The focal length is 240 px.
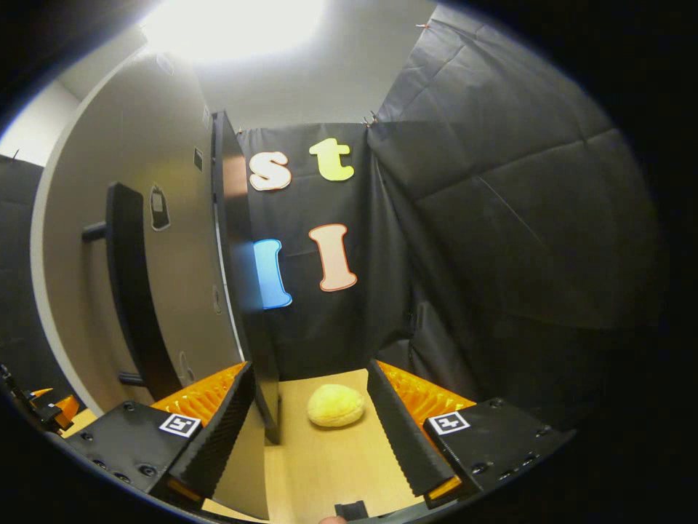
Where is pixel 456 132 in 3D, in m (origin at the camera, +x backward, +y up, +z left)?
(-0.449, 0.359, -0.285)

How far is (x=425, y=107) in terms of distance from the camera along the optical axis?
20.54 inches

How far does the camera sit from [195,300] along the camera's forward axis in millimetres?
226

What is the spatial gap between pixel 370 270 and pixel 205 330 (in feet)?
2.646

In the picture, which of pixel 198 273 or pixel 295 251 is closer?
pixel 198 273

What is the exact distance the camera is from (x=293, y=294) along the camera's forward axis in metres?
0.895

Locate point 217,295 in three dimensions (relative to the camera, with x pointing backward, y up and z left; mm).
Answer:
(-309, -58, 199)

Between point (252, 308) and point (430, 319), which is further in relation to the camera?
point (430, 319)

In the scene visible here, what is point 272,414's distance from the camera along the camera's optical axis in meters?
0.382

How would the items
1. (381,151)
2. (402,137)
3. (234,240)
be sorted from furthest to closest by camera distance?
1. (381,151)
2. (402,137)
3. (234,240)

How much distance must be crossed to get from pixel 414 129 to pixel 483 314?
664 millimetres

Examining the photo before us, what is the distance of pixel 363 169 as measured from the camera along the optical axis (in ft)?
3.291

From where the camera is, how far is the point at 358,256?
982mm

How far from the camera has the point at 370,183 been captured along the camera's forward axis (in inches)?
39.67

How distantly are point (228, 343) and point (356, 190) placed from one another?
34.29 inches

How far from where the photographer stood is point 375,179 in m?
1.001

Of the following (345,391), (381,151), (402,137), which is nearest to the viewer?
(345,391)

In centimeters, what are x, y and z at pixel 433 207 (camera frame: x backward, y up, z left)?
(-67.1, 18.7, -26.6)

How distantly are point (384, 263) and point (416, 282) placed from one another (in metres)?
0.164

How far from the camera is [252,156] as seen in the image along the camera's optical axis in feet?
2.824

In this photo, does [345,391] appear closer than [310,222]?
Yes

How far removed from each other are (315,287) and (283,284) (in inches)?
5.12

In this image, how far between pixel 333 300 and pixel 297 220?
1.301ft
